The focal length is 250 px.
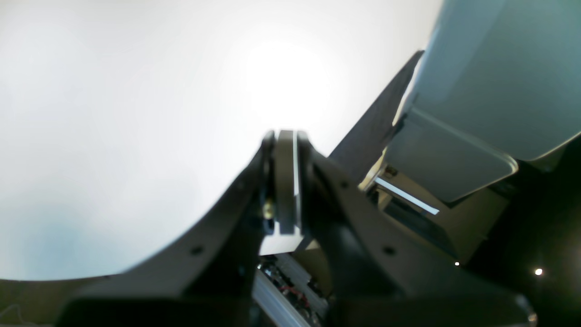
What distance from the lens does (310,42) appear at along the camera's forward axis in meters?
0.28

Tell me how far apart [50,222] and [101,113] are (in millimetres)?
91

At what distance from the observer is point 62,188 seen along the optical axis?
0.563ft

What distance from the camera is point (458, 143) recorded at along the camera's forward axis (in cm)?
91.6

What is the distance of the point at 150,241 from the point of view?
269 millimetres

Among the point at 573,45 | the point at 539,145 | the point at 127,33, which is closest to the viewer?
the point at 127,33

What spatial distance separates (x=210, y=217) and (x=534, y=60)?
0.78 meters

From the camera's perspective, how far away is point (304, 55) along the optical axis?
0.29m

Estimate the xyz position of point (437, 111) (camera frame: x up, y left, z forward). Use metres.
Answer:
(0.181, -0.507, 0.854)

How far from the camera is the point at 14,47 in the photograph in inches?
4.69

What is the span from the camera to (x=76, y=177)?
175mm

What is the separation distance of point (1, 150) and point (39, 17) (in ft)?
0.25

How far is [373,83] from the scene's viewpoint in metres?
0.50

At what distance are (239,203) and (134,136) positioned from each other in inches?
6.23

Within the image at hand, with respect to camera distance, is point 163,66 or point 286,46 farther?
point 286,46

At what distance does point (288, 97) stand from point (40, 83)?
0.23m

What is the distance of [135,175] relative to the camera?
21.0cm

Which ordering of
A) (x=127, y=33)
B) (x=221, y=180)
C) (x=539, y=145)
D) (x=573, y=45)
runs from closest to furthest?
(x=127, y=33) < (x=221, y=180) < (x=573, y=45) < (x=539, y=145)

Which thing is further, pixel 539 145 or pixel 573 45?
pixel 539 145

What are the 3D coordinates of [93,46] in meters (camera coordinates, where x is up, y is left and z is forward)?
(0.068, 0.113, 0.141)

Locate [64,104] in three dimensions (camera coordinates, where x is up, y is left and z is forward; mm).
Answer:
(35, 135, 146)

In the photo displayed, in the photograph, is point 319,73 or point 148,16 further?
point 319,73

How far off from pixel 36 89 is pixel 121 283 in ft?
0.49
